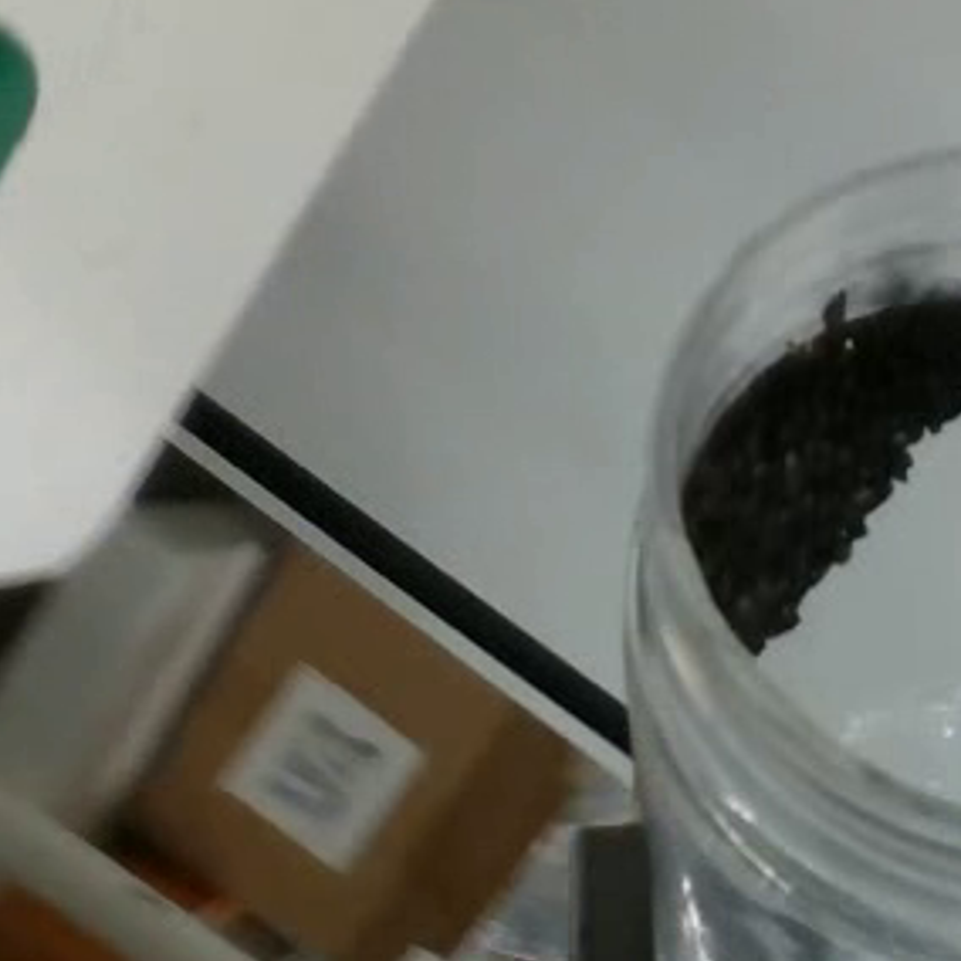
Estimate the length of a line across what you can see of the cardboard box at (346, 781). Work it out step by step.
True span ≈ 23.2 cm
Edges: (208, 682), (499, 891)
Span in the image = √((499 − 208)² + (891 − 682)²) = 358 px
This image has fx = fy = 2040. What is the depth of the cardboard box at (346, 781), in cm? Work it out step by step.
Distance = focal length × true span ÷ span in the image = 2040 × 23.2 ÷ 358 = 132.2 cm
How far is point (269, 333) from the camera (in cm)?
109.3
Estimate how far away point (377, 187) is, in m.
1.055
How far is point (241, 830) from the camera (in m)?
1.336
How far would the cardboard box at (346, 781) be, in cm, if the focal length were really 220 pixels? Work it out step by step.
Distance = focal length × true span ÷ span in the image = 220 × 23.2 ÷ 358 = 14.3 cm
